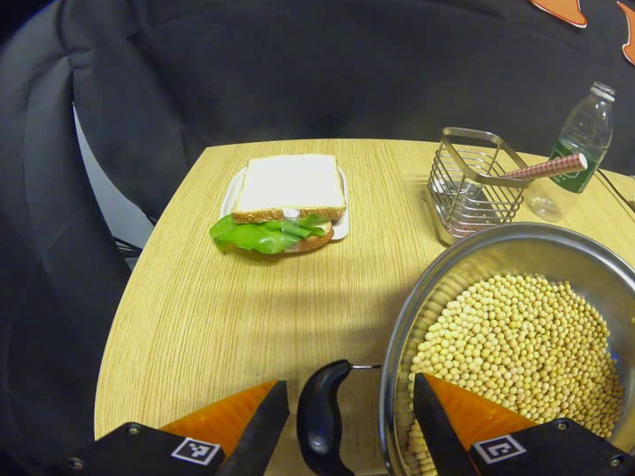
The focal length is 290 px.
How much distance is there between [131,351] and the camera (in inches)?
7.48

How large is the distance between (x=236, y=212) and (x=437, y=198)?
0.630ft

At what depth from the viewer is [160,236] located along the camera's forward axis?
0.949 feet

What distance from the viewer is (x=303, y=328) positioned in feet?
0.678

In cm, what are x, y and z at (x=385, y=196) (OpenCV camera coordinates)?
(7.7, -5.5, 31.7)

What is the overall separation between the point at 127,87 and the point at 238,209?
42.3cm

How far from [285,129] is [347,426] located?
0.503 metres

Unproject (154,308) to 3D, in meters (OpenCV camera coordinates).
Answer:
(-0.148, 0.070, 0.222)

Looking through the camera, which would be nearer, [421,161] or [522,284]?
[522,284]

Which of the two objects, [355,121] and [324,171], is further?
[355,121]

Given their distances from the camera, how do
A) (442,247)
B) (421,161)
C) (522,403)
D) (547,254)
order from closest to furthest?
(522,403)
(547,254)
(442,247)
(421,161)

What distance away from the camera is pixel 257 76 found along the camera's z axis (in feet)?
1.280

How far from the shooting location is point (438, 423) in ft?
0.270

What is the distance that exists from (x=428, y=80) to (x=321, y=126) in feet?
0.681

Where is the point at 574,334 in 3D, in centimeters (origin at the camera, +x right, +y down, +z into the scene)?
(21.3, 8.9, 15.2)

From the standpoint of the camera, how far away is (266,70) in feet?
1.247

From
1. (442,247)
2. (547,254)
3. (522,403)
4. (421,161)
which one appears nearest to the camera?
(522,403)

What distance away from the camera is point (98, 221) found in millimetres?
418

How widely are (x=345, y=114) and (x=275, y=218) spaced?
12.58 inches

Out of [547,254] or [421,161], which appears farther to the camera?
[421,161]

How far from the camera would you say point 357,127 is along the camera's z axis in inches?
18.47

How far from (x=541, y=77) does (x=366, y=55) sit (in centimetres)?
29.6

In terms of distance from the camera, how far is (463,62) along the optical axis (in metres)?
0.317
